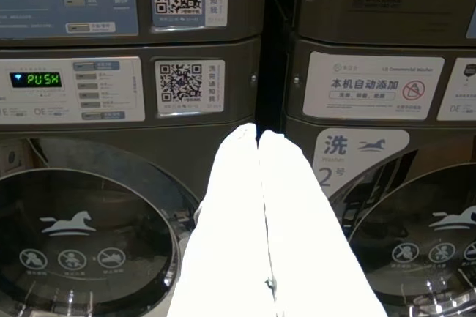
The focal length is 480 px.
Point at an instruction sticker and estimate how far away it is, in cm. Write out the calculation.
Position in the image: (361, 86)
Edges: (306, 84), (434, 90)
Size in pixels = √((434 − 306)² + (90 − 84)²) = 128 px
Real size ≈ 19.2 cm
Distance from the camera = focal length × real size / size in pixels = 480 × 19.2 / 128 = 72.0 cm
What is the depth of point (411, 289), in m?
1.04
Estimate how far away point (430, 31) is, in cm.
66.0
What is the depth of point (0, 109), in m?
0.71
